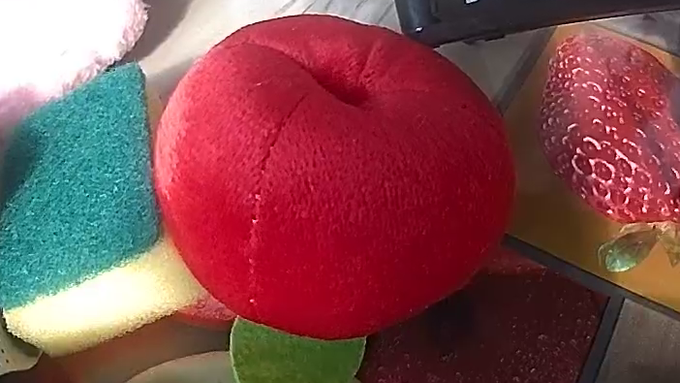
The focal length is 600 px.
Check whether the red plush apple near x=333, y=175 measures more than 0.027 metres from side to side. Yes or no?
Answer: yes
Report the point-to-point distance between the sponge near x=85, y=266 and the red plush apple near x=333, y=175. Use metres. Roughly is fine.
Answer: approx 0.05 metres
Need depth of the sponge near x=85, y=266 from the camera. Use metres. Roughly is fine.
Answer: Maybe 0.10 metres.
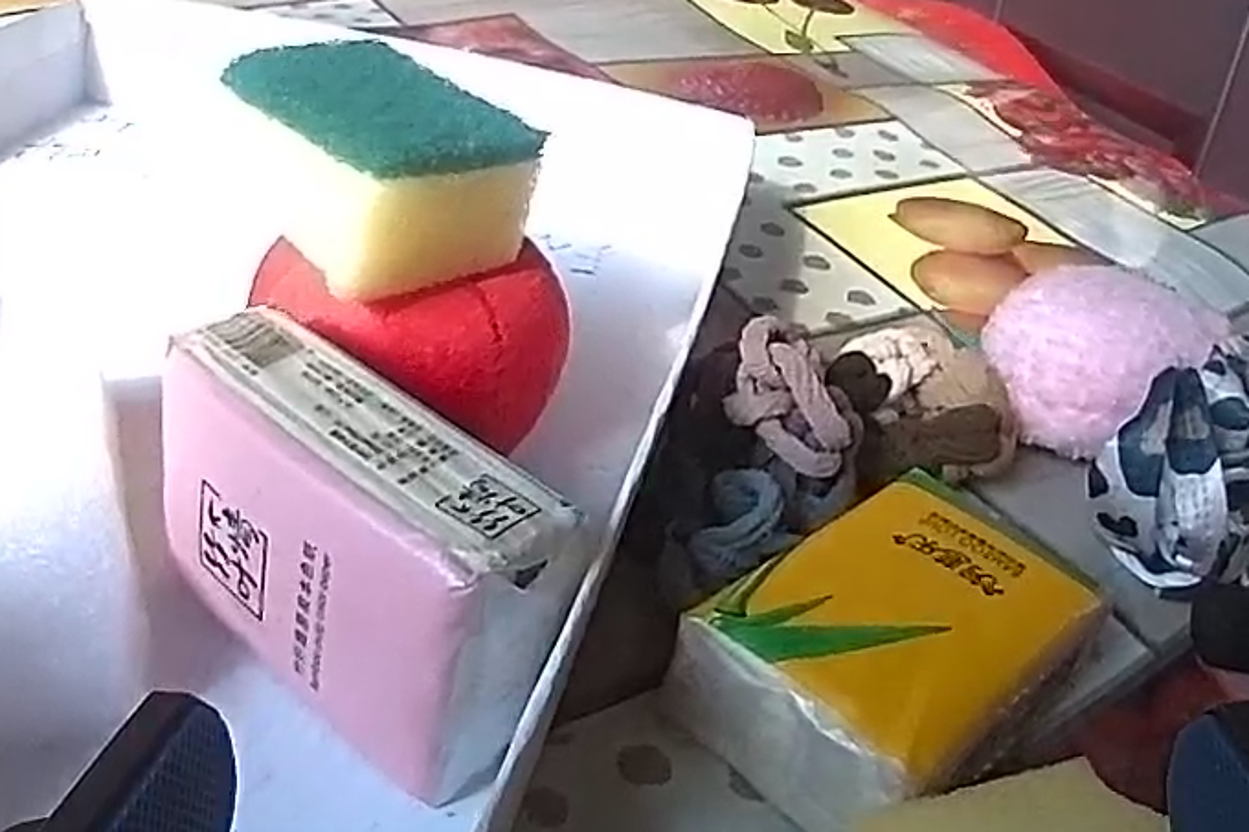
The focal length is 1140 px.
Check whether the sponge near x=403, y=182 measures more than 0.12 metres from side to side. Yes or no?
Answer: no
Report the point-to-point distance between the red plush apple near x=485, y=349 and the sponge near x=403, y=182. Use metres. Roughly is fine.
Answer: approx 0.04 metres
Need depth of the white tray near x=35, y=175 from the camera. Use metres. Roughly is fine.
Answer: Maybe 0.31 metres.
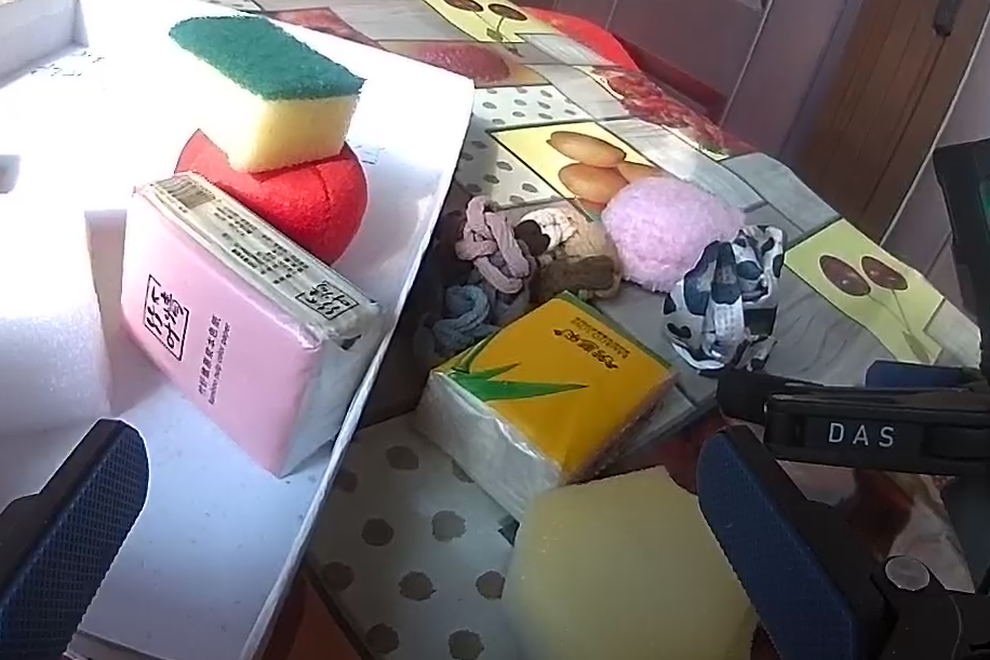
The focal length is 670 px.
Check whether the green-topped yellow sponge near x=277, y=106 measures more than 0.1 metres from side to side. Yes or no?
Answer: no
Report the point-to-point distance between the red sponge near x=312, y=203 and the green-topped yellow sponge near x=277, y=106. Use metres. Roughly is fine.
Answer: approx 0.03 metres
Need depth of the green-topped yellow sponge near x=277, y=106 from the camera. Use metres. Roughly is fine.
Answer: Maybe 0.18 metres.
